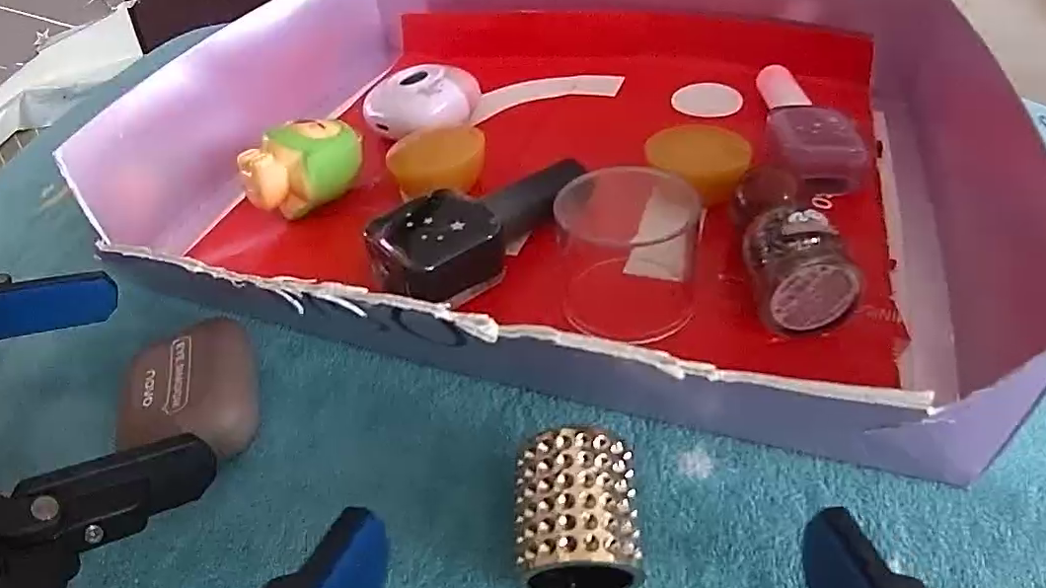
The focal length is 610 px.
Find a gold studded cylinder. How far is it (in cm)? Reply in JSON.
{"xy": [580, 511], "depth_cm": 11.4}
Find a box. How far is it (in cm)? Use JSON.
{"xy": [966, 427], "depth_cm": 10.7}
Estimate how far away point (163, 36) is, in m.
0.640
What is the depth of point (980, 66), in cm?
15.6
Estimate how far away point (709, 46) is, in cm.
26.4
